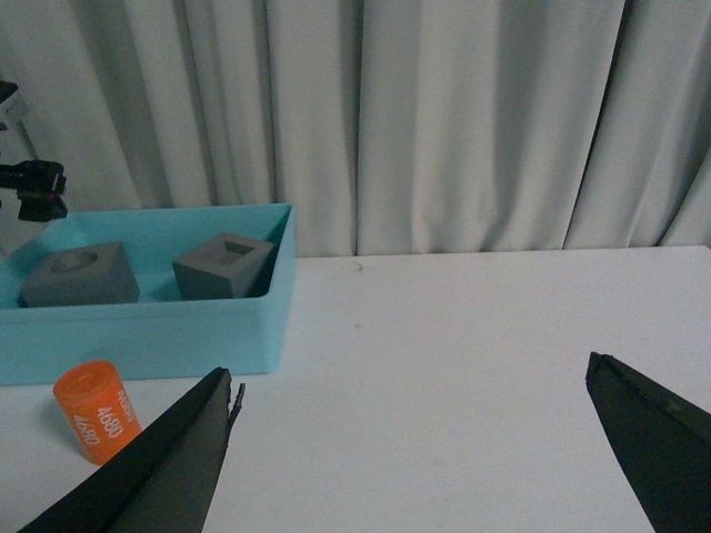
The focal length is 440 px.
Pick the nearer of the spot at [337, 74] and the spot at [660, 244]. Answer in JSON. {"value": "spot at [337, 74]"}
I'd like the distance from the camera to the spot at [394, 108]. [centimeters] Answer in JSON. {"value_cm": 55.1}
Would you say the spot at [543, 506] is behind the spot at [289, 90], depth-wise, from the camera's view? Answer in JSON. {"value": false}
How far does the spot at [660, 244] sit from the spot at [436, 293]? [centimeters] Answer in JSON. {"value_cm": 40.0}
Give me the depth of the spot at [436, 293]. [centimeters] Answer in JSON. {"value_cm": 59.8}
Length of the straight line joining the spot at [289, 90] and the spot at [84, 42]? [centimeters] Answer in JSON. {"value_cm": 24.7}
